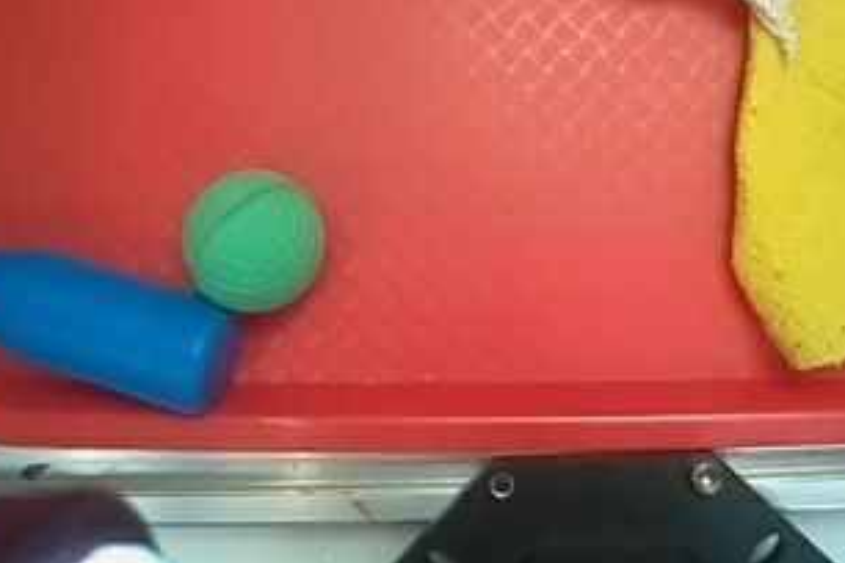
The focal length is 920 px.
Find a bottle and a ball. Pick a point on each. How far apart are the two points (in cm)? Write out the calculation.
Bottle: pixel (64, 315), depth ≈ 24.8 cm
Ball: pixel (258, 244), depth ≈ 24.9 cm
Difference in the image plane ≈ 5.8 cm
Depth difference = 24.9 - 24.8 = 0.1 cm
Distance = sqrt(difference in the image plane^2 + depth difference^2) = sqrt(5.8^2 + 0.1^2) = 5.8 cm
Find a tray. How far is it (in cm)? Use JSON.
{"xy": [526, 409], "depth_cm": 27.3}
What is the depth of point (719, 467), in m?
0.27
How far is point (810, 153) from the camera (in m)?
0.28
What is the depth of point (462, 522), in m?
0.26
